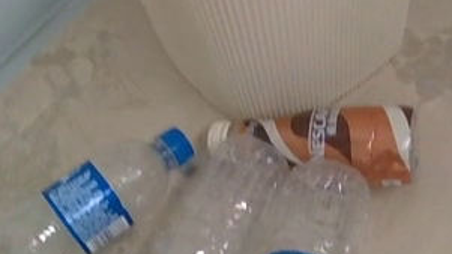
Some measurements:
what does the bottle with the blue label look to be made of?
clear plastic

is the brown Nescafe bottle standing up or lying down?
It's lying on its side.

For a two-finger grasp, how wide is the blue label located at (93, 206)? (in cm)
4.3

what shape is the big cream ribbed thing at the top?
It's rounded, like a cylinder or a tapered tub.

